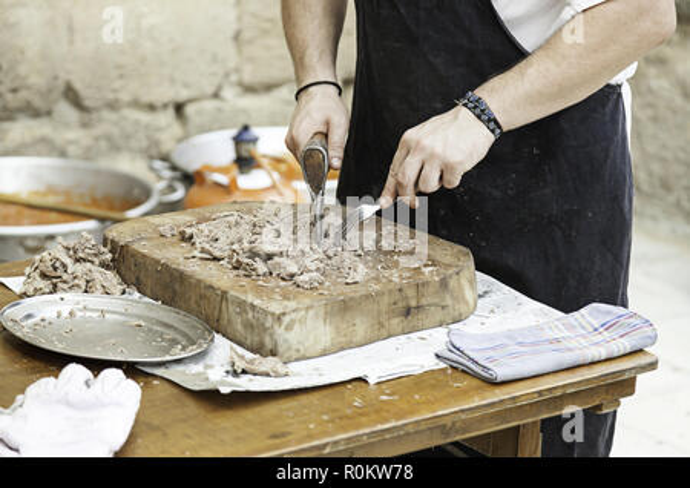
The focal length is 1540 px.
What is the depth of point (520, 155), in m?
2.236
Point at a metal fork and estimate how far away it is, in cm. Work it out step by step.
Pixel: (358, 218)
Opposite edges: (341, 232), (379, 204)
Span in the image = sqrt((379 - 341)^2 + (232 - 204)^2) = 47 px
Real span: about 6.4 cm
Distance = focal length * real span / span in the image = 1540 * 6.4 / 47 = 209.7 cm
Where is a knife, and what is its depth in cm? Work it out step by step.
Pixel: (316, 177)
Opposite edges: (315, 134), (319, 244)
Span in the image = sqrt((319 - 315)^2 + (244 - 134)^2) = 110 px
Real span: about 15.5 cm
Distance = focal length * real span / span in the image = 1540 * 15.5 / 110 = 217.0 cm
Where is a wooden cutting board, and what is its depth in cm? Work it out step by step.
Pixel: (282, 301)
Opposite edges: (117, 267), (469, 313)
Span in the image = sqrt((469 - 117)^2 + (313 - 267)^2) = 355 px
Real span: about 44.5 cm
Distance = focal length * real span / span in the image = 1540 * 44.5 / 355 = 193.0 cm
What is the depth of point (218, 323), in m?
1.910
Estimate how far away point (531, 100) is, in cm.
206.2
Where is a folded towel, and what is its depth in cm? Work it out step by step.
Pixel: (549, 344)
Opposite edges: (440, 359), (653, 327)
Span in the image = sqrt((653 - 440)^2 + (359 - 327)^2) = 215 px
Real span: about 26.3 cm
Distance = focal length * real span / span in the image = 1540 * 26.3 / 215 = 188.4 cm
